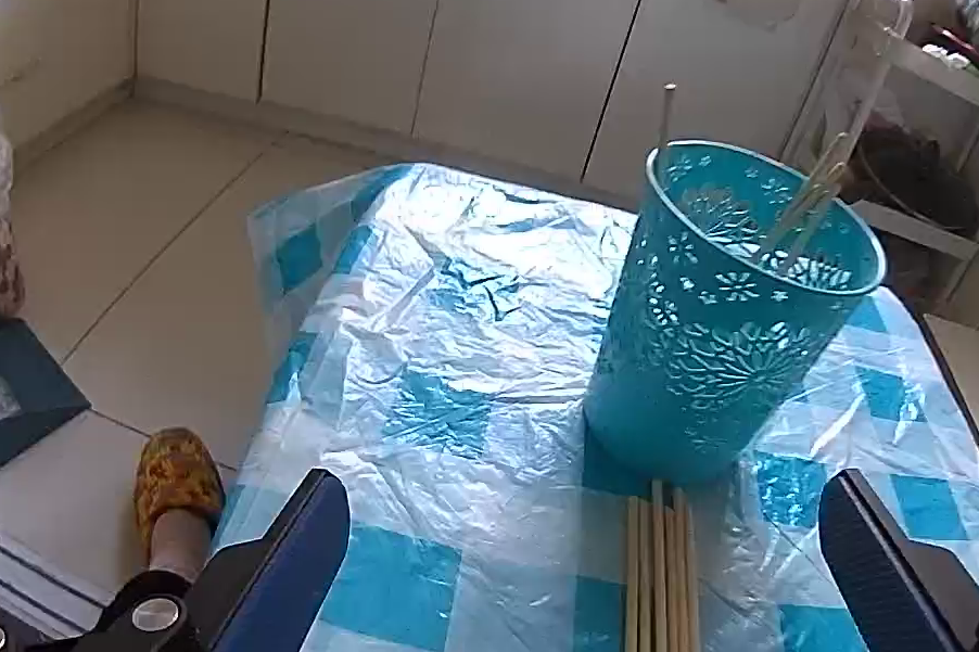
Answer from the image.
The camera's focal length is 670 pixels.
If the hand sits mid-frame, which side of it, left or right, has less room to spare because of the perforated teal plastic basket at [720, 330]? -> Right.
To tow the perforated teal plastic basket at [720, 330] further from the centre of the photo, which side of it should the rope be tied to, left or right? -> Right.
